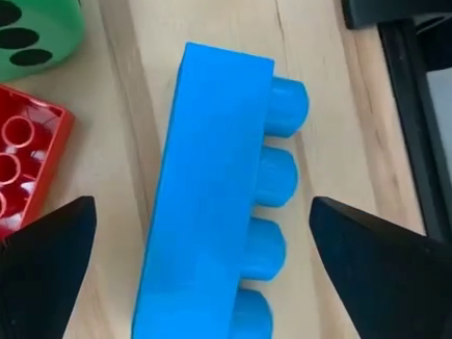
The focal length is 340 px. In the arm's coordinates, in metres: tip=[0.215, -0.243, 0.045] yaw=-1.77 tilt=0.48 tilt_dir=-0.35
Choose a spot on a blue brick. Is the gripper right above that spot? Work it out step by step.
Blue brick: pixel (212, 189)
Going straight down, the gripper lands at: (197, 211)
Offset right in the image ≈ 0.005 m
Offset up in the image ≈ 0.009 m
Image right, in the arm's axes = (cos(yaw), sin(yaw)) = (cos(-1.77), sin(-1.77)) = (-0.198, -0.980)
Image up, in the arm's axes = (-sin(yaw), cos(yaw)) = (0.980, -0.198)
Move = offset right · image right + offset up · image up = 0.005 · (-0.198, -0.980) + 0.009 · (0.980, -0.198) = (0.008, -0.007) m
New position = tip + move = (0.215, -0.243) + (0.008, -0.007) = (0.223, -0.250) m
Distance to move = √(0.008² + (-0.007)²) = 0.011 m
Lined up (within 0.02 m)? 0.011 < 0.02, so yes
